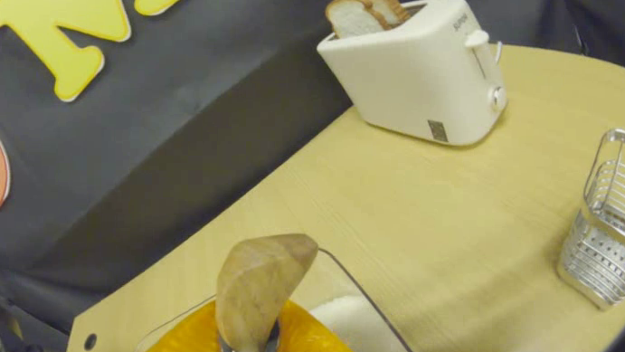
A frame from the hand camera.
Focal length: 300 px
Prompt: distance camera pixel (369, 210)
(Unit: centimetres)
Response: The camera is 35.7 centimetres from pixel (369, 210).

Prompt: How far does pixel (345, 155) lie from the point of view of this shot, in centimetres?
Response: The camera is 46.6 centimetres from pixel (345, 155).

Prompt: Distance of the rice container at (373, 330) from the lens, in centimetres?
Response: Looks like 22.4 centimetres.

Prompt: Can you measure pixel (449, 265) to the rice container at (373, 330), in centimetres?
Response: 9.7 centimetres

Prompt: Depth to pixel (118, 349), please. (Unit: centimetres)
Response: Around 33.7 centimetres.

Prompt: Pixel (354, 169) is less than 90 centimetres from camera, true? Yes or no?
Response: Yes

